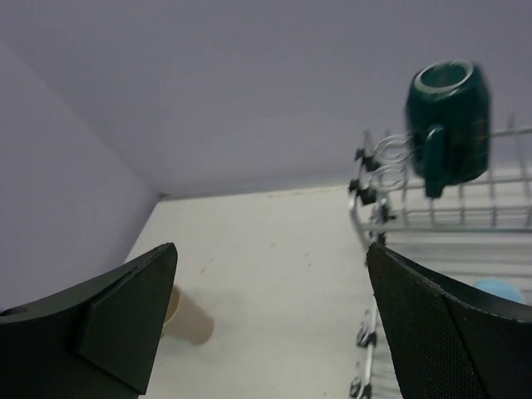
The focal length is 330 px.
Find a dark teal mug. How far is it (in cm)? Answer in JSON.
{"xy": [447, 101], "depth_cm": 28.9}
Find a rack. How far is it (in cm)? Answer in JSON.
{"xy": [499, 216], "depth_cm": 55.2}
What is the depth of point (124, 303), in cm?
9.7
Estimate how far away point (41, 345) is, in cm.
6.3
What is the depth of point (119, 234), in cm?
96.2
